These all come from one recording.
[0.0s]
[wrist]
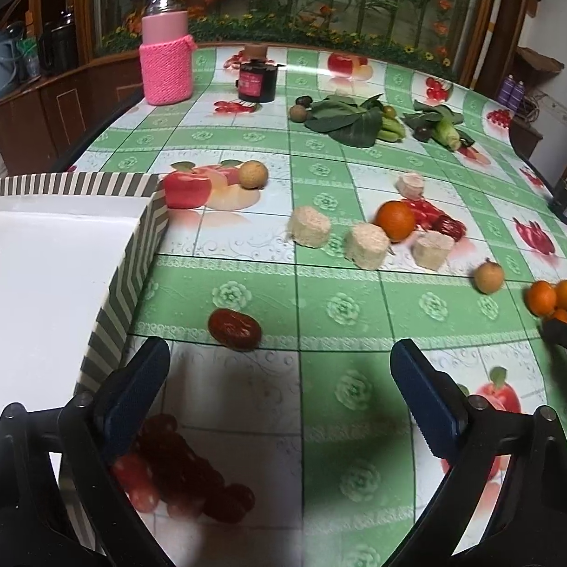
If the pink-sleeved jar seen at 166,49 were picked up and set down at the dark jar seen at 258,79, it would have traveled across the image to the right.
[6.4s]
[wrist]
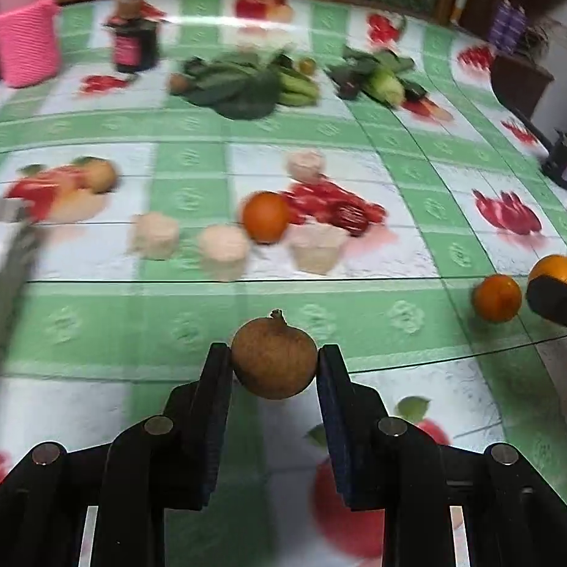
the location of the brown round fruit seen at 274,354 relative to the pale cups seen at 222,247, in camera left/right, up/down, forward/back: 1.1 inches to the right, 1.4 inches down and 3.7 inches back
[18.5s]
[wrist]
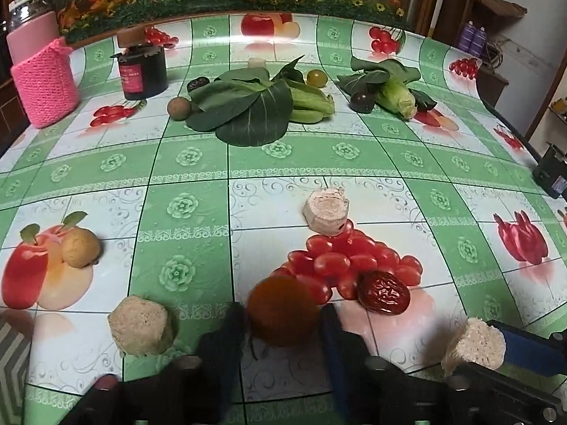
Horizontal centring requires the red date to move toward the left.
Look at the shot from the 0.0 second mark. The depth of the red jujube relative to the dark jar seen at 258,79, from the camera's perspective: closer.
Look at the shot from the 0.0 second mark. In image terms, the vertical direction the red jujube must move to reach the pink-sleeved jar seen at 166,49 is up.
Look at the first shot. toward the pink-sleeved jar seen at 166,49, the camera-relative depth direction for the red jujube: farther
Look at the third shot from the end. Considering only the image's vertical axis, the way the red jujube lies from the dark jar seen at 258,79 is down.
